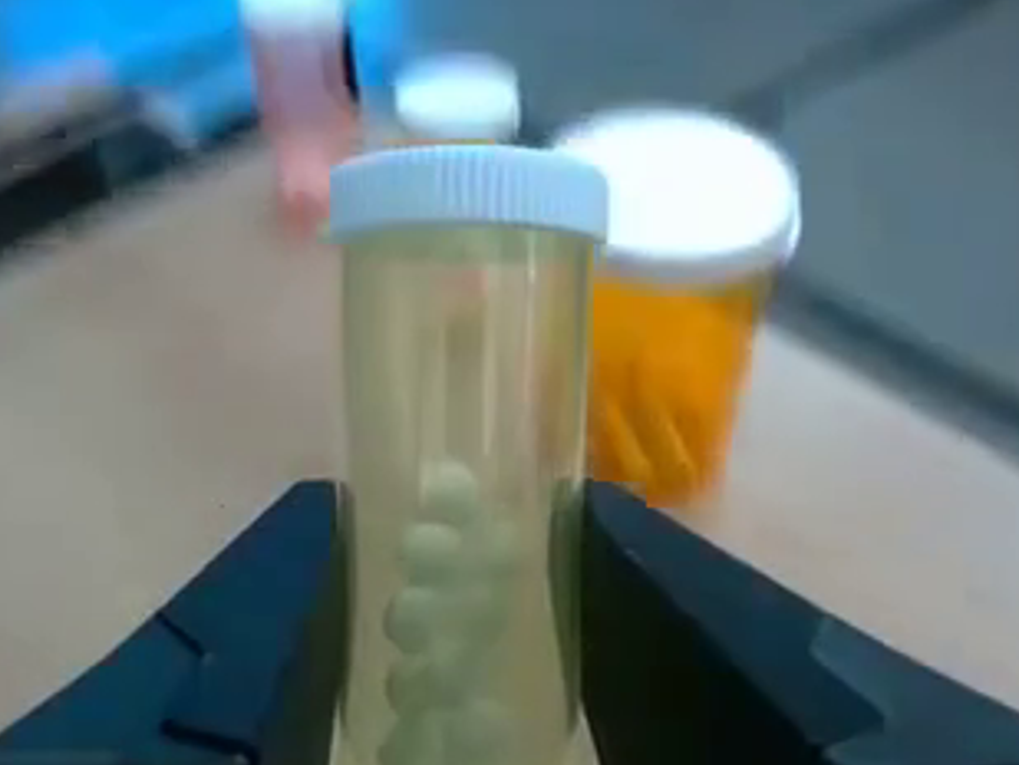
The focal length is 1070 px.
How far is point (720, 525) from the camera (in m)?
0.203
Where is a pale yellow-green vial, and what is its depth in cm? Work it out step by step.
Position in the image: (466, 433)
Endpoints: (344, 504), (582, 504)
Apparent size = 582 - 344 = 238 px
Physical size ~ 2.2 cm
Distance from the camera = focal length * physical size / apparent size = 1070 * 2.2 / 238 = 9.9 cm
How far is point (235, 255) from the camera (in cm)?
28.1
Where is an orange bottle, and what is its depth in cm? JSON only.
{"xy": [680, 331], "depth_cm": 18.4}
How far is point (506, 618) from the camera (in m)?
0.097
